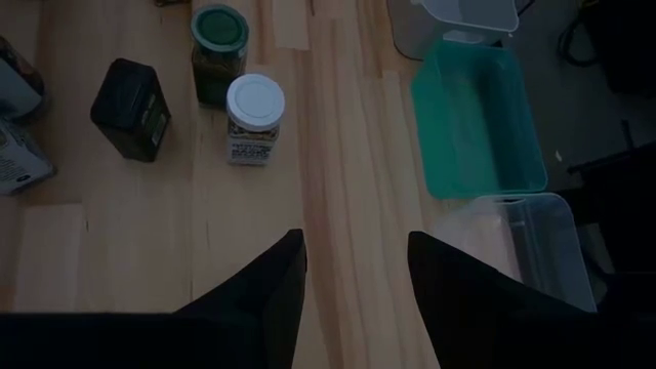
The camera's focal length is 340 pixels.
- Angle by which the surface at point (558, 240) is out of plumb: 0 degrees
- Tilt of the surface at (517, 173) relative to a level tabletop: 89 degrees
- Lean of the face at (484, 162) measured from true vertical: 85 degrees
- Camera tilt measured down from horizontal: 67 degrees
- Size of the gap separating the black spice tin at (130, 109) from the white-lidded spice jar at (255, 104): 57 mm
